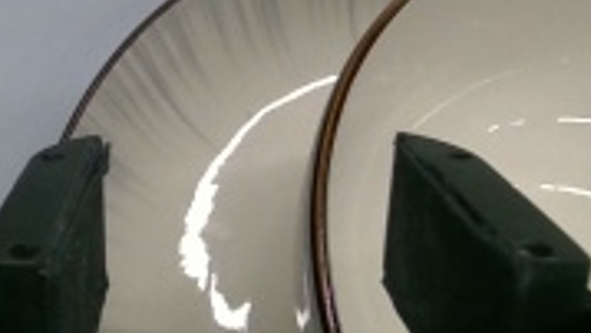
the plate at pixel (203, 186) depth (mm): 162
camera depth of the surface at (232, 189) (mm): 165
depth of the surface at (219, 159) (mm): 165
